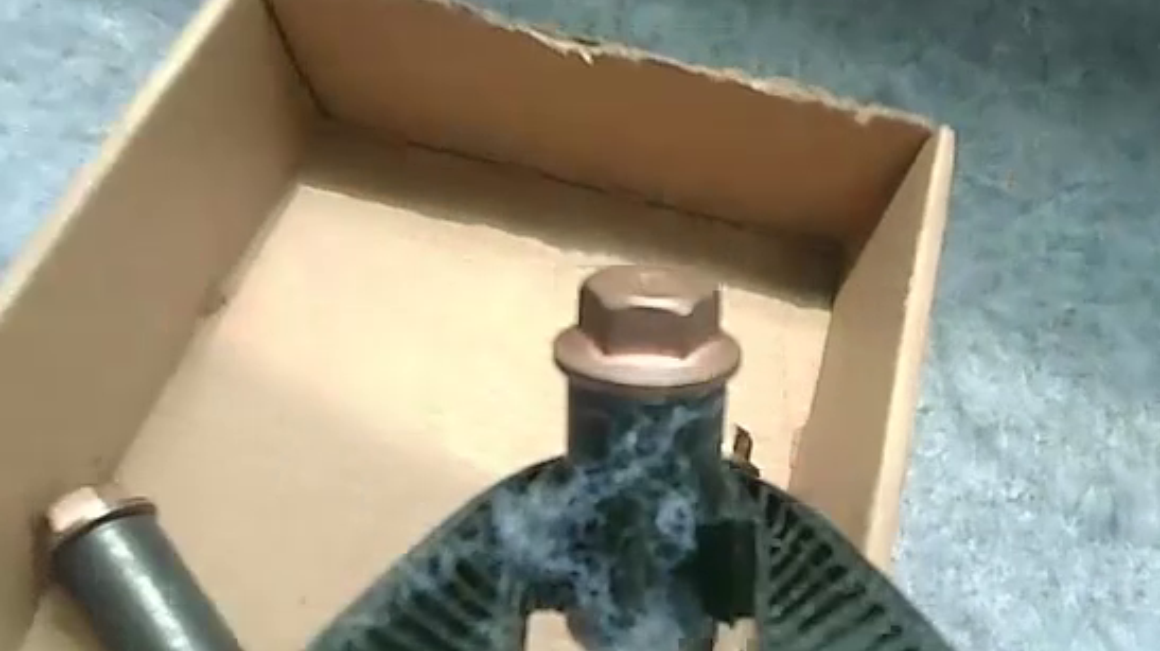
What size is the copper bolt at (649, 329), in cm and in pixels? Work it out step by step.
Real size ≈ 1.7 cm
Edges: (572, 325), (725, 334)
Size in pixels = √((725 - 572)² + (334 - 325)²) = 153 px
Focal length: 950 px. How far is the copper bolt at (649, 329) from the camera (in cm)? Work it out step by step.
Distance = focal length × real size / size in pixels = 950 × 1.7 / 153 = 10.6 cm
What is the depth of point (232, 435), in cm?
19.9
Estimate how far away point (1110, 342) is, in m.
0.23
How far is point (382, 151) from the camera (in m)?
0.24
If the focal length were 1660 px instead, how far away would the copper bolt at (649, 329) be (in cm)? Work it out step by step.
Distance = focal length × real size / size in pixels = 1660 × 1.7 / 153 = 18.4 cm
